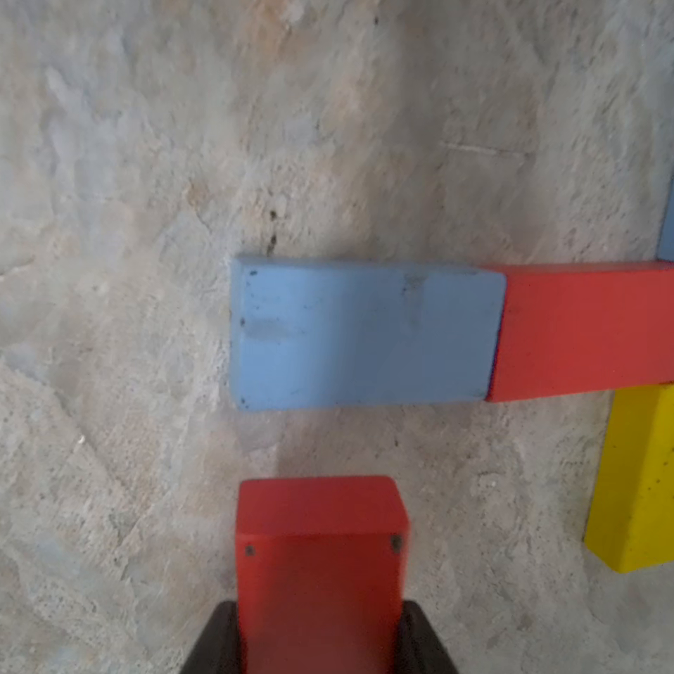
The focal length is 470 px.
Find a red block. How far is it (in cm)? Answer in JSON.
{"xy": [348, 594], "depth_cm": 7.9}
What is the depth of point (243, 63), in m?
0.095
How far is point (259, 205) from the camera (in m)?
0.104
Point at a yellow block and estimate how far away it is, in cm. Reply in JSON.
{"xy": [667, 421], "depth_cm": 13.9}
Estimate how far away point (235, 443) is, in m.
0.117
